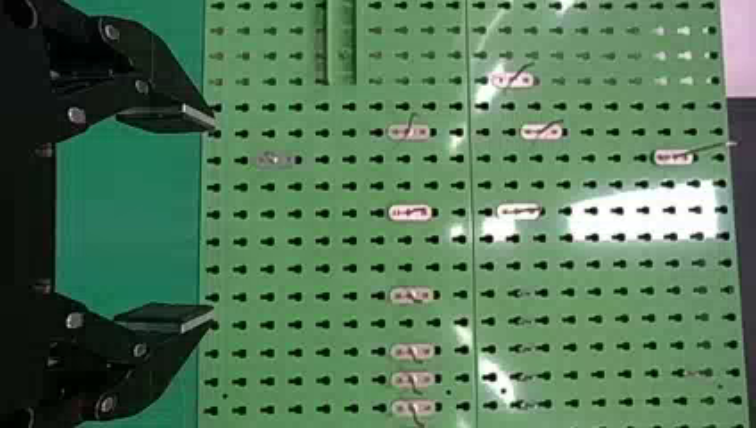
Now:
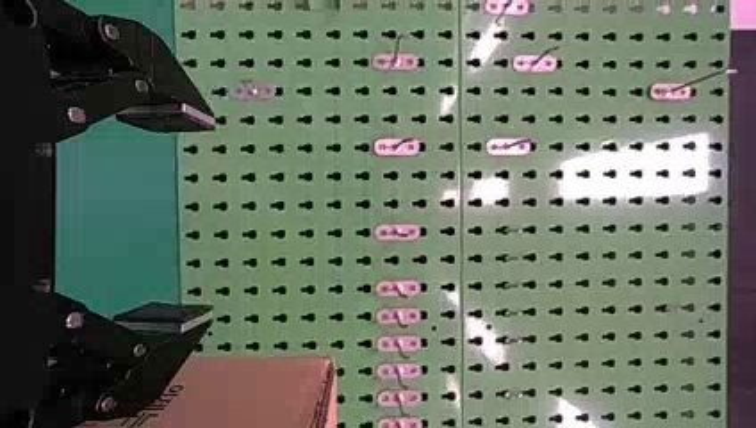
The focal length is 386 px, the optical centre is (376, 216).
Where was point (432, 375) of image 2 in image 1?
out of view
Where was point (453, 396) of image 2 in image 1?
out of view
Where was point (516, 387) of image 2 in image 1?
out of view
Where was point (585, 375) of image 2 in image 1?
out of view
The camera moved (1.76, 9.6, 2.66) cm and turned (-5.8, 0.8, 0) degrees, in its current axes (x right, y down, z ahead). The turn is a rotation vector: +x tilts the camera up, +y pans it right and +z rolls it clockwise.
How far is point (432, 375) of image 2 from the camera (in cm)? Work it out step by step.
Same point in image 1: out of view, so can't triangulate
Depth ≈ 71.6 cm
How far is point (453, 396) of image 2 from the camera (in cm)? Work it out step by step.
Same point in image 1: out of view, so can't triangulate
Depth ≈ 72.4 cm
